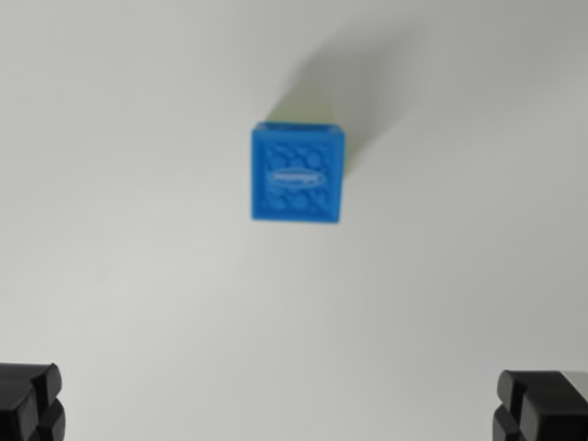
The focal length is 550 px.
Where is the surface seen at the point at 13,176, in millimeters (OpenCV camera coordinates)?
(-216, -34, 424)

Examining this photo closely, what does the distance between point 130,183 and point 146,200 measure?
18 mm

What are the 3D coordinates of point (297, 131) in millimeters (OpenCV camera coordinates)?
(2, -52, 322)

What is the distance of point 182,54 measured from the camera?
398mm

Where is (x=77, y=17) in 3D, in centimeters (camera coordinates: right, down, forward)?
(-15.3, -14.3, 39.3)

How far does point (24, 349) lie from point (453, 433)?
382 mm

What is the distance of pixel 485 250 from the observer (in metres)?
0.438

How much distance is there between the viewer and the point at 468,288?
1.470ft

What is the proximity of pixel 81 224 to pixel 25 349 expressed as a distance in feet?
0.418

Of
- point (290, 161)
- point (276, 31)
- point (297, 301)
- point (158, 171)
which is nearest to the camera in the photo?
point (290, 161)

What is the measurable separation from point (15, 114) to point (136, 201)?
0.107 m

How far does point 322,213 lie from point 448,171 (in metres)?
0.142

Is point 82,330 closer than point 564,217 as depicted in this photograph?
No

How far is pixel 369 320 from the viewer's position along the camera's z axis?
1.500 ft

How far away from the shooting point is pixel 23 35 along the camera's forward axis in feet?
1.299

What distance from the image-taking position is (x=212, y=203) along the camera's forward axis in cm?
42.9

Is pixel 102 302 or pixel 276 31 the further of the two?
pixel 102 302

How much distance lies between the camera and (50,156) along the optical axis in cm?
42.0

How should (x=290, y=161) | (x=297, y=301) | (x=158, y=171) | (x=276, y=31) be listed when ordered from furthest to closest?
(x=297, y=301), (x=158, y=171), (x=276, y=31), (x=290, y=161)

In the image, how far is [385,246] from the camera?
43.8cm

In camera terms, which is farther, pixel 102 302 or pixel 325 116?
pixel 102 302

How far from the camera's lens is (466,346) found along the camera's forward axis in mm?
464

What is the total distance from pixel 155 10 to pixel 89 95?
79 mm
